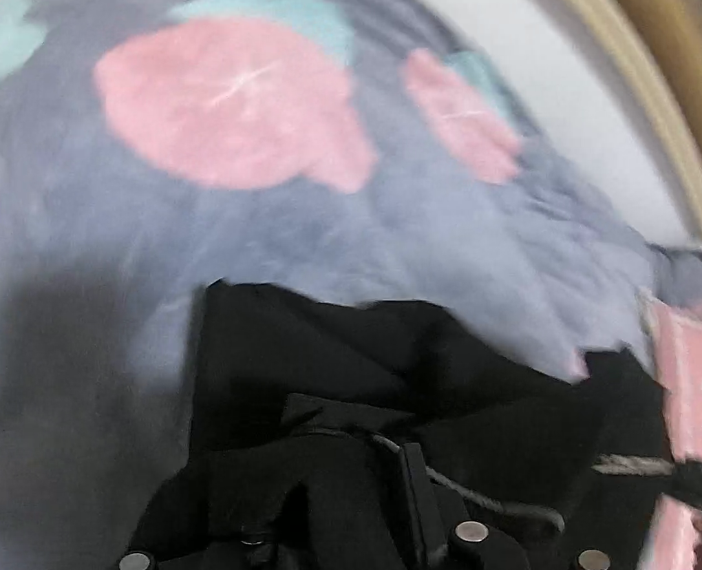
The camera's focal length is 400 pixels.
The large black garment at (348, 362) vs the grey bedspread at (51, 247), which is nearer the lens?
Answer:
The nearer one is the grey bedspread.
Looking at this photo, what's the depth of the surface at (101, 566) (cm)?
Answer:
Close to 11.5 centimetres.
What's the z-distance of the pink pillow at (691, 388) from the camera (cm)?
Answer:
59.9 centimetres or so.
Checking: how far is the surface at (335, 66) from my camera right now (cm)?
Answer:
34.9 centimetres.
dist the pink pillow at (691, 388) to the surface at (445, 234) (cm)?
Answer:
Best guess: 72.6 centimetres.
Report the depth value at the surface at (50, 266). Measure in cm.
Answer:
I'd say 15.4 centimetres.
Judging by depth only, is the surface at (260, 119) nearer to the viewer than the surface at (358, 10)? (Y/N)
Answer:
Y
